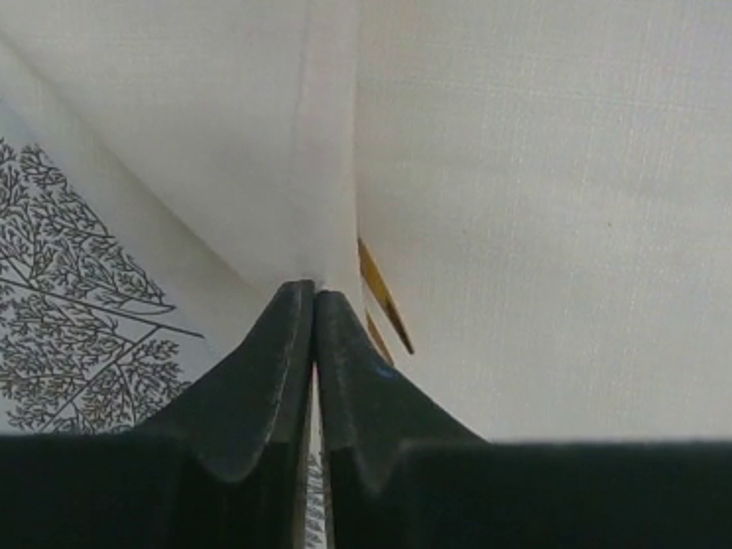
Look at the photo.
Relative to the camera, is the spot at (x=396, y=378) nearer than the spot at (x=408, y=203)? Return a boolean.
true
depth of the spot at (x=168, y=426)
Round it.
8cm
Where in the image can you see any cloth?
(x=593, y=30)
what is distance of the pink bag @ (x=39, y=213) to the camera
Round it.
I don't see any pink bag in this image.
